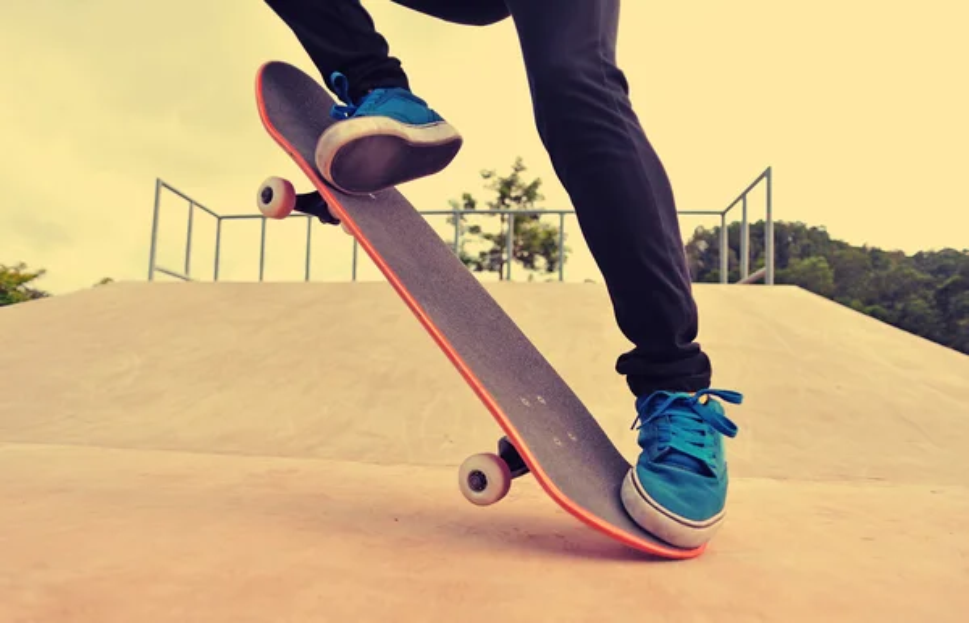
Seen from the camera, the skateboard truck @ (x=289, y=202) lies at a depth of 1290 millimeters.
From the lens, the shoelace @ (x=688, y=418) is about 1057 millimeters away.
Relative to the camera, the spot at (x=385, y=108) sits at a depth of 1214 millimeters.
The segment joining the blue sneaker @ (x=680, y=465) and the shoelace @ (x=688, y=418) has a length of 49 millimeters.
